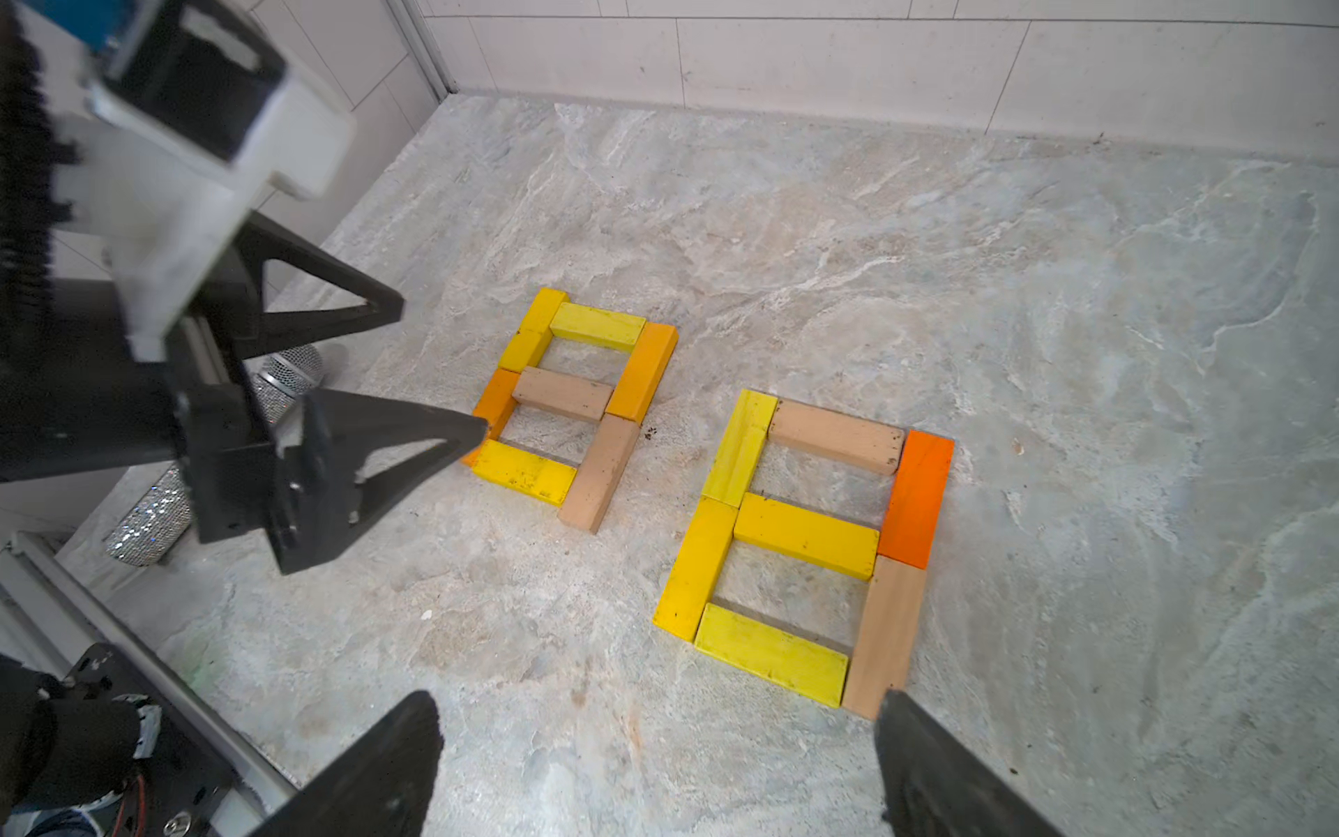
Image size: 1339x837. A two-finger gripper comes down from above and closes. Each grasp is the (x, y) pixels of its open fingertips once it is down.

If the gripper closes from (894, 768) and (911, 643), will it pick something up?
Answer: No

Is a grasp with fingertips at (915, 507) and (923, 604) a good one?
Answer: No

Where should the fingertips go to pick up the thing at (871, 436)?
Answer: [[798, 582], [805, 493]]

